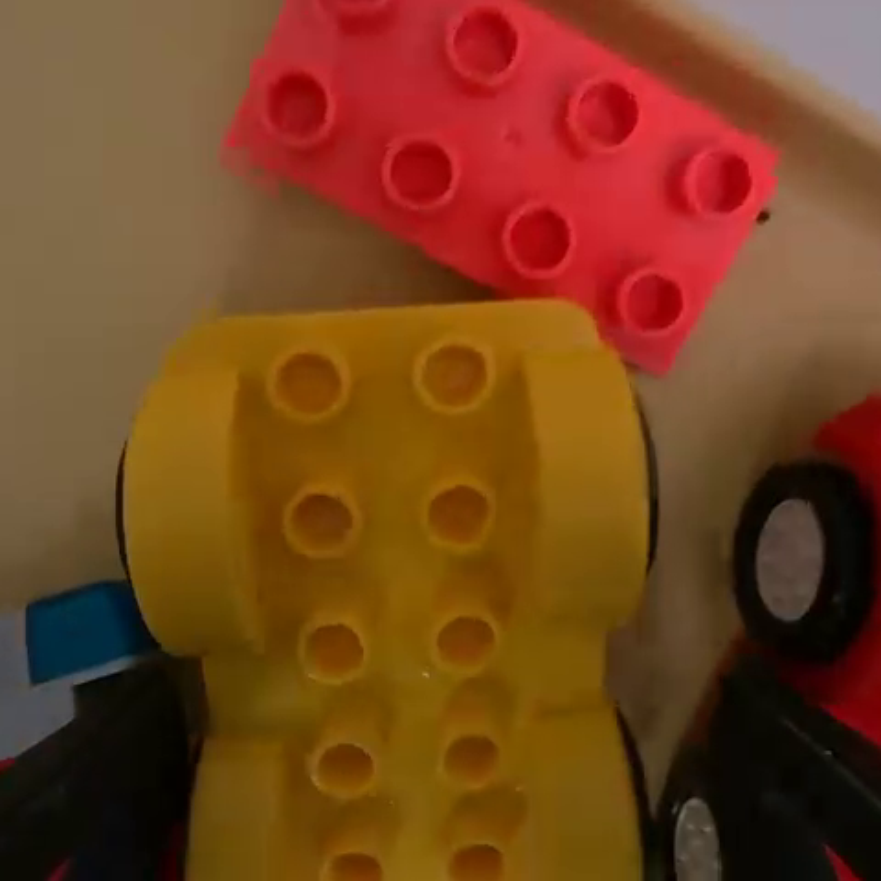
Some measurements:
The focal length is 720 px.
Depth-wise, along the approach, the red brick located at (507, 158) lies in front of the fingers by 26 mm.
